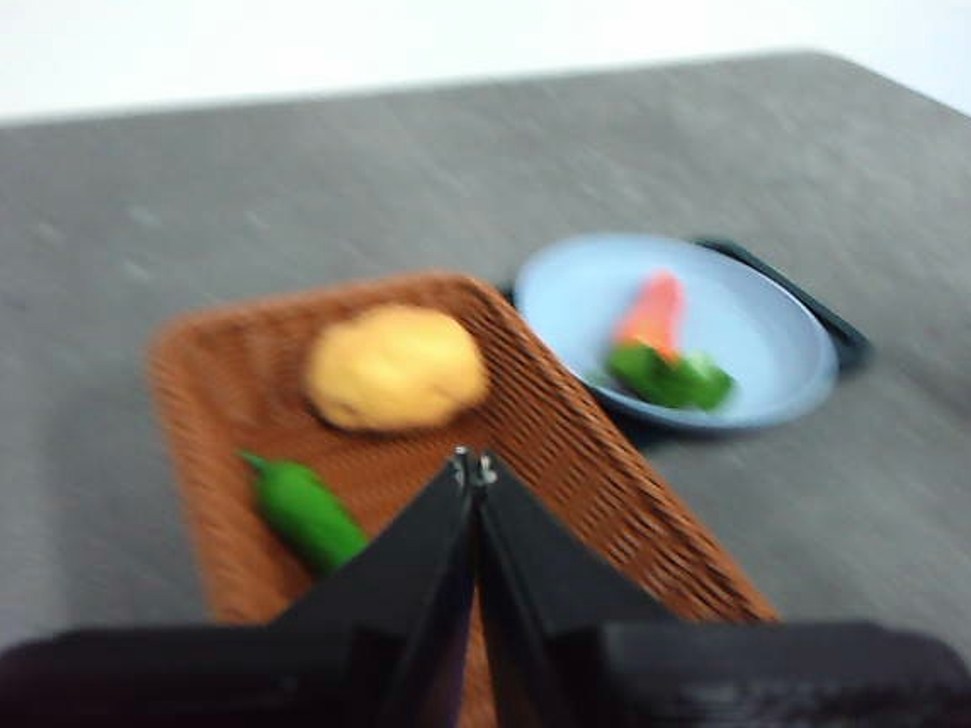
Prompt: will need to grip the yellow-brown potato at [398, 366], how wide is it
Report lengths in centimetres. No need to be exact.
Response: 9cm.

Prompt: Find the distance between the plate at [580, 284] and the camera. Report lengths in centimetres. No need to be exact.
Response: 57cm.

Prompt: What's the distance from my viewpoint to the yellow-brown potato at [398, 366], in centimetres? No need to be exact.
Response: 39cm.

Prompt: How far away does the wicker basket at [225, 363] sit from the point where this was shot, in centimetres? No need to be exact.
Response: 41cm.

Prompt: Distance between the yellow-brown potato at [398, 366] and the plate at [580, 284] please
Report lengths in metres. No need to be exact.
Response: 0.22m.

